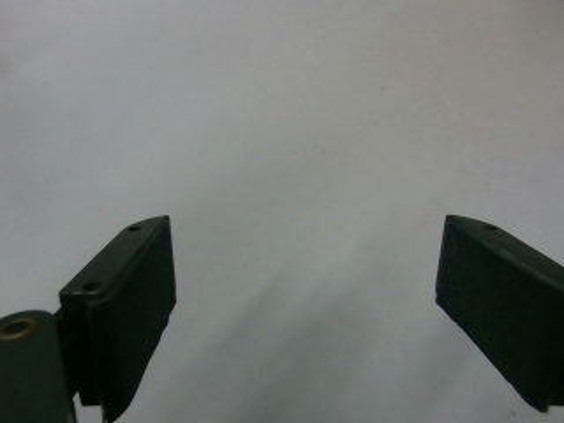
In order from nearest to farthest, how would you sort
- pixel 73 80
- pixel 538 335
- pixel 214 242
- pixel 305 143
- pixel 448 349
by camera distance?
pixel 538 335 → pixel 448 349 → pixel 214 242 → pixel 305 143 → pixel 73 80

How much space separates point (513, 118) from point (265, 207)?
120mm

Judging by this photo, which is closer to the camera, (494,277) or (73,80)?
(494,277)

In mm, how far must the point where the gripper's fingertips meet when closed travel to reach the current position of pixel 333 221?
42

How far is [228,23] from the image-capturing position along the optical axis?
0.741 feet

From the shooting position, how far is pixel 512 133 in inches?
6.73

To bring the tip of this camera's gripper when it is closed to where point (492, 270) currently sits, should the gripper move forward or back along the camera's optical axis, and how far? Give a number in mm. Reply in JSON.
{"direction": "back", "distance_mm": 34}

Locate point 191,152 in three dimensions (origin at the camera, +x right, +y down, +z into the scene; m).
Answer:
(-0.042, -0.027, 0.176)

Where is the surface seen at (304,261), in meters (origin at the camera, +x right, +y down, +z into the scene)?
(0.008, 0.019, 0.145)

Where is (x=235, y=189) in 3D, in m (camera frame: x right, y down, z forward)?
(-0.020, -0.009, 0.164)

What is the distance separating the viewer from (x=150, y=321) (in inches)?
3.23

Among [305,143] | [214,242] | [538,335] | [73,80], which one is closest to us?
[538,335]

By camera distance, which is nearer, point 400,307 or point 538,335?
point 538,335

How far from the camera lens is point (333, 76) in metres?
0.197

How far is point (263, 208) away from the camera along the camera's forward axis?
15.8cm

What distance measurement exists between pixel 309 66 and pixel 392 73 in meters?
0.043

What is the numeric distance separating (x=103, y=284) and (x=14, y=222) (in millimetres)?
127

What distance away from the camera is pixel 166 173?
0.171m

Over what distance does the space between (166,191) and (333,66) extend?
0.357 feet

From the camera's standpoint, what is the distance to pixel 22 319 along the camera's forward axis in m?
0.064

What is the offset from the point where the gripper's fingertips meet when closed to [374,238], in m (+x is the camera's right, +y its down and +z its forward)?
(0.028, 0.003, 0.035)

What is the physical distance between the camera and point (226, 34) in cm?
22.1

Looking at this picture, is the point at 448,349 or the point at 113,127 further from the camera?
the point at 113,127

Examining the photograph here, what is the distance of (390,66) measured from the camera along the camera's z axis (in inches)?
7.81

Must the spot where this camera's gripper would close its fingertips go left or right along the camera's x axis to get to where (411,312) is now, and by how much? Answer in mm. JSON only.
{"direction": "right", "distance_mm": 37}

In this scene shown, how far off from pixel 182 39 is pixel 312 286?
166mm
